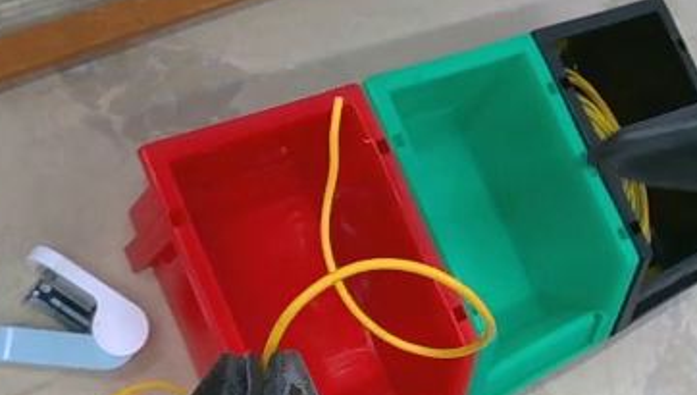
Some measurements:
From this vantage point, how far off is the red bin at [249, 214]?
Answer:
17.6 inches.
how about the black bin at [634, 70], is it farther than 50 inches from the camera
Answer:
No.
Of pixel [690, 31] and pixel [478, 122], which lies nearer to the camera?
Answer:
Pixel [478, 122].
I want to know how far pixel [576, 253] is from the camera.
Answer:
19.0 inches.
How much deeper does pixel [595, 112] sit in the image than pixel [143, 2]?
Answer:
5.5 inches.
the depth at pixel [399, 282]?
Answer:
16.6 inches.
